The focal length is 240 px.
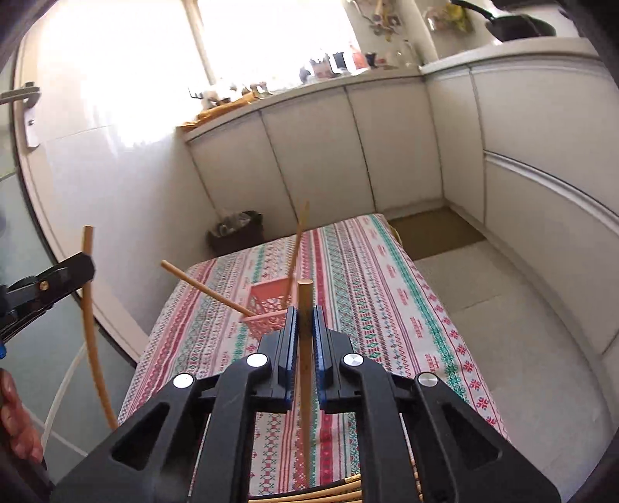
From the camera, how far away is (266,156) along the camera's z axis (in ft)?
3.351

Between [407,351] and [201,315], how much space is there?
0.412m

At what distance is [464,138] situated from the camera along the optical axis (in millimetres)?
709

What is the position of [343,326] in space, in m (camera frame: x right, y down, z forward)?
(0.059, 0.108, 0.355)

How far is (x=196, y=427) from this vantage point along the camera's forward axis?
0.055 meters

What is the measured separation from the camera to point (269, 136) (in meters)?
0.972

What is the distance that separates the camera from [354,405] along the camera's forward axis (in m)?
0.065

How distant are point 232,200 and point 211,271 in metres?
0.612

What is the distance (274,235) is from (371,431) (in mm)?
1218

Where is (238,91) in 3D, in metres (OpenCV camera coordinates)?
(-0.458, -1.125, 1.296)

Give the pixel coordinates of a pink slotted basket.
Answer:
(269, 305)

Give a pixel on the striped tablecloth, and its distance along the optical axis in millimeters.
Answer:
(371, 286), 409 millimeters

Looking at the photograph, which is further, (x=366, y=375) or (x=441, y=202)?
(x=441, y=202)

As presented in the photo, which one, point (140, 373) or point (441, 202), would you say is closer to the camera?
point (140, 373)

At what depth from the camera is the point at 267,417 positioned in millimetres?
254

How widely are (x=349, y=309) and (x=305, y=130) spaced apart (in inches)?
34.17

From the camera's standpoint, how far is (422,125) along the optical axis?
2.975 feet

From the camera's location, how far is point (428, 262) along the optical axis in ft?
2.805

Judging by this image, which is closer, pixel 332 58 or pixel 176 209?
pixel 176 209
